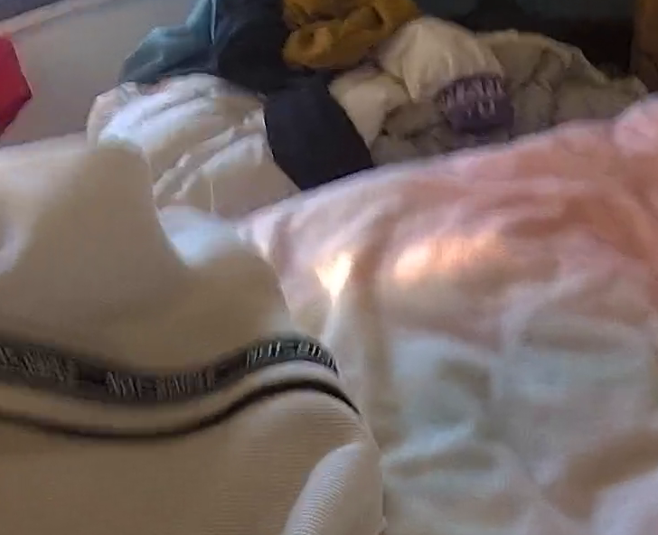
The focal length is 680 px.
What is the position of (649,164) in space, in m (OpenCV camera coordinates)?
(0.188, -0.069, 0.367)

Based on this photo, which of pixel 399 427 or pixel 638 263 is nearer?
pixel 399 427

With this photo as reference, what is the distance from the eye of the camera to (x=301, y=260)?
323mm

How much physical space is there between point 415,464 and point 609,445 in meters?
0.067

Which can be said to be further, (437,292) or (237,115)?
(237,115)

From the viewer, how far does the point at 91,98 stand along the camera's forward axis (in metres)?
1.290

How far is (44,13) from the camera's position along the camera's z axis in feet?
4.063

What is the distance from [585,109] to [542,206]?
0.698 meters

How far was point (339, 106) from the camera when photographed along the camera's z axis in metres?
0.916

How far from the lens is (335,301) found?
11.52 inches

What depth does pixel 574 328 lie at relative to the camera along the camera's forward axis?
9.98 inches

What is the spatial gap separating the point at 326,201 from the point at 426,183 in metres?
0.053

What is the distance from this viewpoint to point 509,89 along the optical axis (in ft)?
3.002

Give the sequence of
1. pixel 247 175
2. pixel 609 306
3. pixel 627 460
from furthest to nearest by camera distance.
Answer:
pixel 247 175 → pixel 609 306 → pixel 627 460

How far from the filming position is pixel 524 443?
0.213 m

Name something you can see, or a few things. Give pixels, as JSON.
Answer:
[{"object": "cream sweatshirt", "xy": [70, 481]}]

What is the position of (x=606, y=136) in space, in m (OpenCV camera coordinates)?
(0.174, -0.091, 0.399)

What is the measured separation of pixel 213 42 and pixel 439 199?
86.8cm
